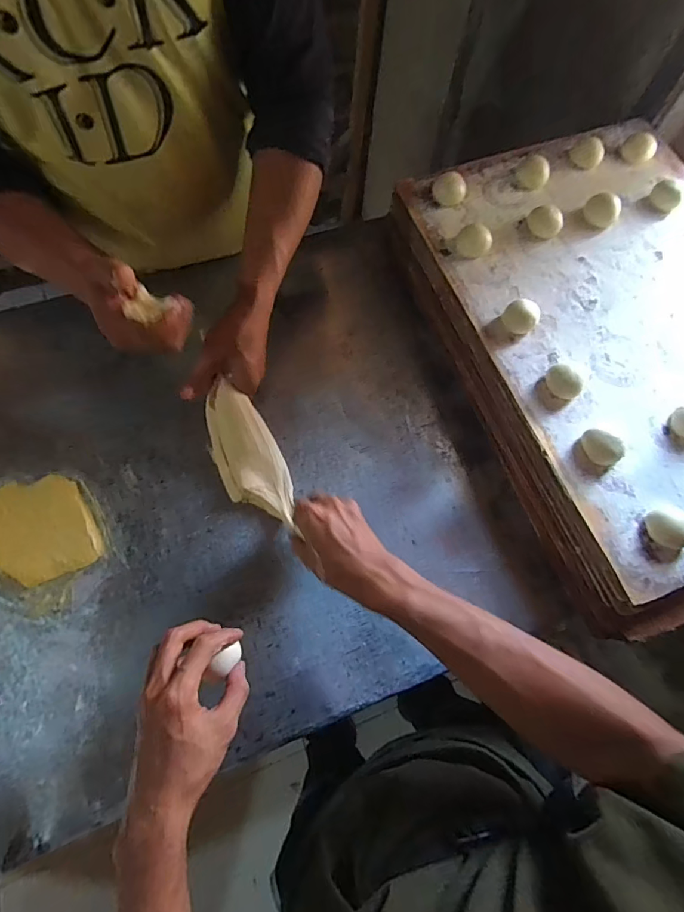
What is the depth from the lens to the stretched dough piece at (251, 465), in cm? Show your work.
Opposite edges: (225, 379), (291, 532)
Real span across the line of sight ≈ 20.1 cm
Span in pixels = √((291 - 225)² + (532 - 379)²) = 167 px
Focal length ≈ 460 px
Depth = focal length · real span / span in pixels = 460 · 20.1 / 167 = 55.4 cm
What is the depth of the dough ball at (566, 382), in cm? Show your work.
Opposite edges: (544, 382), (584, 382)
Real span across the line of sight ≈ 4.4 cm
Span in pixels = 584 - 544 = 40 px
Depth = focal length · real span / span in pixels = 460 · 4.4 / 40 = 50.6 cm
